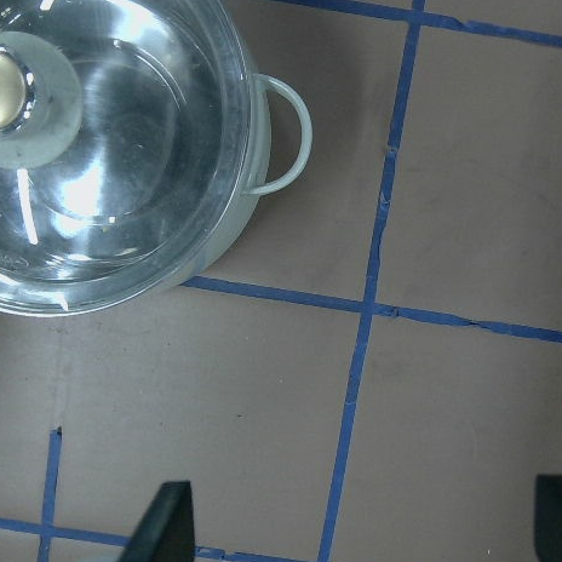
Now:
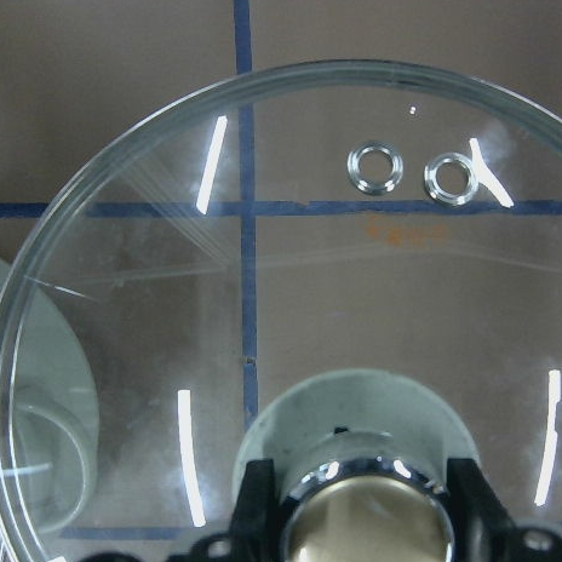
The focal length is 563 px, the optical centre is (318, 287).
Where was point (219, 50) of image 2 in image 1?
out of view
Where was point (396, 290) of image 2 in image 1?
[527, 109]
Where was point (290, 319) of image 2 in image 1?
[434, 119]
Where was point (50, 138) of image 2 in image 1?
out of view
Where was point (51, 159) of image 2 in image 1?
out of view
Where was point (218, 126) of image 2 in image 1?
out of view
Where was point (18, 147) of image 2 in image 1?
out of view
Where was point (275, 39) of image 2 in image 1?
out of view
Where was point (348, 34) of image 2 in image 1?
out of view
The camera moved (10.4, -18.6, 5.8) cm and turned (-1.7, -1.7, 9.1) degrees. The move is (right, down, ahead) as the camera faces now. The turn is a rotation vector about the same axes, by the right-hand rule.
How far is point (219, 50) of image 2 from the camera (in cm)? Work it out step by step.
Match in image 1: out of view, so can't triangulate
Depth by eye ≈ 36.7 cm
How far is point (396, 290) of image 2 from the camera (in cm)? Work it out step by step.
Match in image 1: (527, 109)
Lens distortion: small
With the camera's turn undone = (527, 109) rotated by (1.7, 1.7, -9.1) degrees = (516, 55)
Disparity in y = 55 - 290 = -235 px
Pixels from centre = 55 - 287 = -232 px
Depth = (focal length * move down - pixels from centre * move ahead) / disparity = (563 * (-18.6) - (-232) * 5.8) / (-235) = (-10471.8 - (-1345.6)) / (-235) = -9126.2 / (-235) = 38.8 cm
